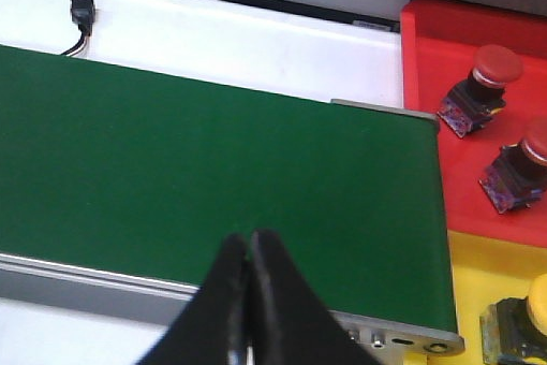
Find the true width of the red button at (497, 61). (Unit: millimeters) Answer: 35 mm
what is distance of the red tray to the camera
(Unit: millimeters) Answer: 521 mm
